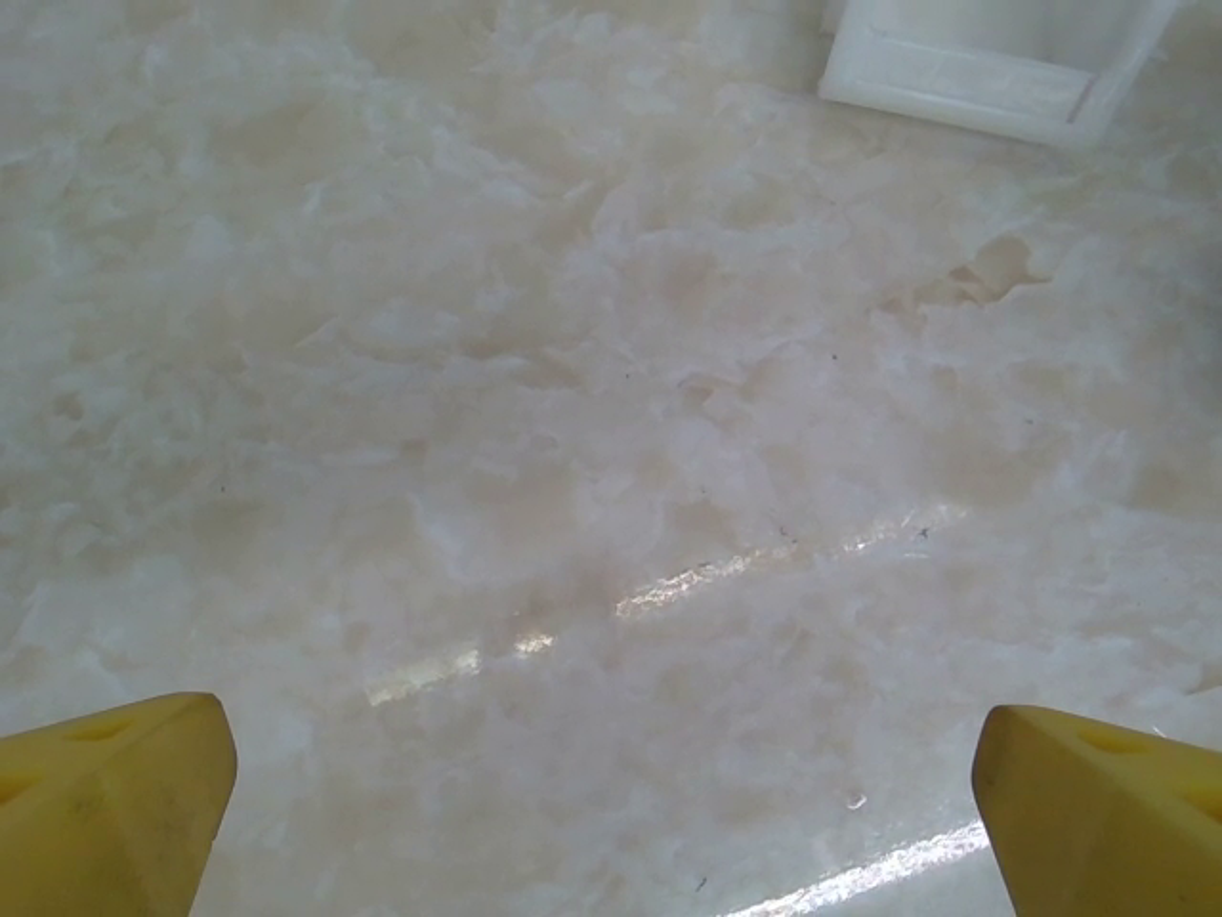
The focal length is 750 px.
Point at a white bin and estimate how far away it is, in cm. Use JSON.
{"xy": [1041, 71], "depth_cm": 30.2}
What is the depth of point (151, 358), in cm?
32.0
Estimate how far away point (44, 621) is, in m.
0.298
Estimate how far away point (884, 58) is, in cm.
30.7
